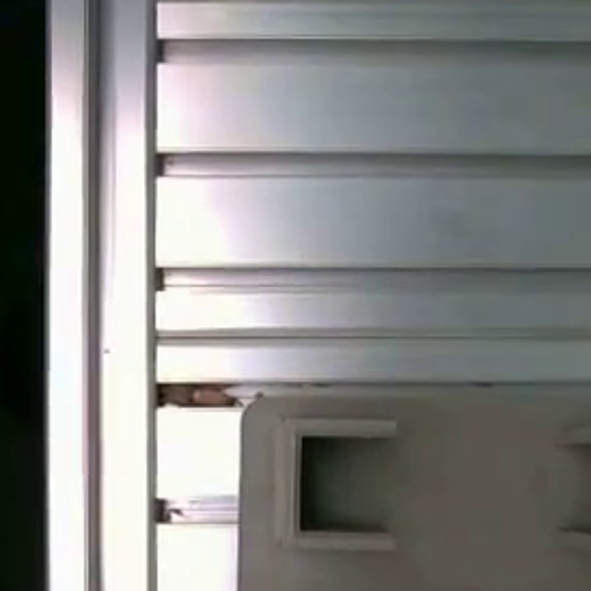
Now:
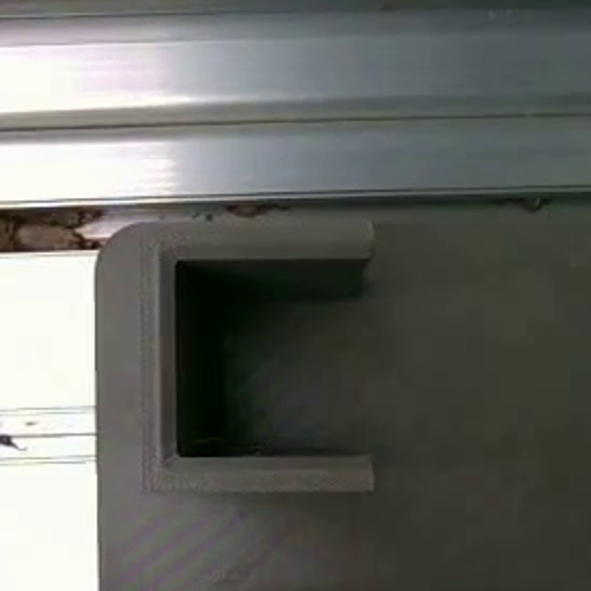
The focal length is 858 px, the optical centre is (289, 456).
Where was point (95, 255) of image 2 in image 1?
[241, 412]
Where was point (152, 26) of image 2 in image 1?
[273, 284]
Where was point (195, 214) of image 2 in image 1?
[294, 389]
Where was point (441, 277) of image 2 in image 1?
[431, 430]
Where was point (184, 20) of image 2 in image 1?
[291, 281]
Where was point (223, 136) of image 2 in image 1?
[311, 347]
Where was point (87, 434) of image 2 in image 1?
[230, 511]
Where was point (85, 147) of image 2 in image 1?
[234, 351]
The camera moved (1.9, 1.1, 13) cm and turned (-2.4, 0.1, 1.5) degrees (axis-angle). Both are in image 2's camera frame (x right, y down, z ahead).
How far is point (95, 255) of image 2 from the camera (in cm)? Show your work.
In image 1: (241, 412)
Lens distortion: small
Without the rotation = (241, 412) rotated by (2.4, -0.1, -1.5) degrees = (238, 377)
Shift in x = 238 - 95 = 143 px
Pixels from centre = 238 - 289 = -51 px
Depth = (focal length * move right - pixels from centre * move ahead) / shift = (858 * 1.9 - (-51) * 13) / 143 = (1630.2 - (-663)) / 143 = 2293.2 / 143 = 16.0 cm
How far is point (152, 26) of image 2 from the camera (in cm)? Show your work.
In image 1: (273, 284)
Lens distortion: small
Without the rotation = (273, 284) rotated by (2.4, -0.1, -1.5) degrees = (266, 247)
Shift in y = 247 - 26 = 221 px
Pixels from centre = 247 - 456 = -209 px
Depth = (focal length * move down - pixels from centre * move ahead) / shift = (858 * 1.1 - (-209) * 13) / 221 = (943.8 - (-2717)) / 221 = 3660.8 / 221 = 16.6 cm
